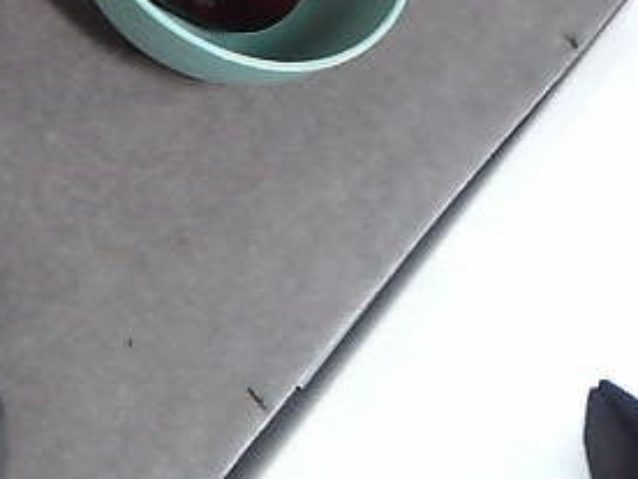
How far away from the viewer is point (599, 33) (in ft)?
1.525

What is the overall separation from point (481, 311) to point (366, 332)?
51 mm

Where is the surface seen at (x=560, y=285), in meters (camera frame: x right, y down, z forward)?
(0.094, 0.018, 0.415)

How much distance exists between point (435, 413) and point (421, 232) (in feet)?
0.214

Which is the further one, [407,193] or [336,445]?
[407,193]

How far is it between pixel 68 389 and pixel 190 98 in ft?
0.353

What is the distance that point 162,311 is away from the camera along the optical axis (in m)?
0.334

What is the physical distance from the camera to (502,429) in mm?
385

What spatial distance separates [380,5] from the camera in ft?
1.110

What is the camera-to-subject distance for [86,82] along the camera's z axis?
0.342m

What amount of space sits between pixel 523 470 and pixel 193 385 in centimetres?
12.9

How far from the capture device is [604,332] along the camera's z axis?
420 millimetres

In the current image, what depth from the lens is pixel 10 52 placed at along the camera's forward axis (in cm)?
33.1

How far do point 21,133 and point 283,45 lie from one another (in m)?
0.094

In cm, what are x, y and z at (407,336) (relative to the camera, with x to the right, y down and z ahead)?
(3.2, 3.4, 37.7)

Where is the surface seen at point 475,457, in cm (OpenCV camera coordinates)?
(5.5, 7.6, 37.7)

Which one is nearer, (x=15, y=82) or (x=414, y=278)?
(x=15, y=82)

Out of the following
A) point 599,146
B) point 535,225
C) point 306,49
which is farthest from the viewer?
point 599,146

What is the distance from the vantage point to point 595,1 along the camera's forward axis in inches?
18.40

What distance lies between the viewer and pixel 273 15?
351 millimetres

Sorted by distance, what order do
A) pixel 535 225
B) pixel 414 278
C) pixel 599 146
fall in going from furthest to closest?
pixel 599 146 > pixel 535 225 > pixel 414 278

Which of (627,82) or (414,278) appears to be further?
(627,82)

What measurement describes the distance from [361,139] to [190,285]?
0.091 metres
